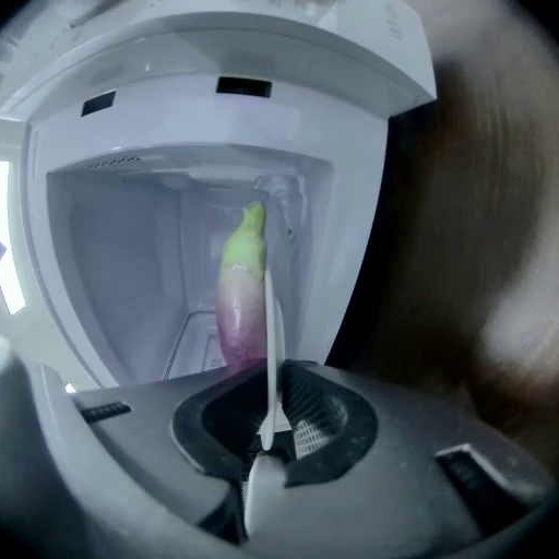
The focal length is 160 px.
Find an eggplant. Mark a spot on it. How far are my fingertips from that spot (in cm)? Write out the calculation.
Where the fingertips would meet: pixel (267, 355), depth: about 10.7 cm
Eggplant: pixel (241, 289), depth: about 11.4 cm
Ahead = object depth - fingertip depth = 11.4 - 10.7 = 0.7 cm
Right of the fingertips: about -1.8 cm
Down from the fingertips: about -4.5 cm
Distance = sqrt(ahead^2 + right^2 + down^2) = sqrt(0.7^2 + (-1.8)^2 + (-4.5)^2) = 4.9 cm
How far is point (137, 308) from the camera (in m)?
0.171
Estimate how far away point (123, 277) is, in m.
0.142
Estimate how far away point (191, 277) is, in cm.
35.1
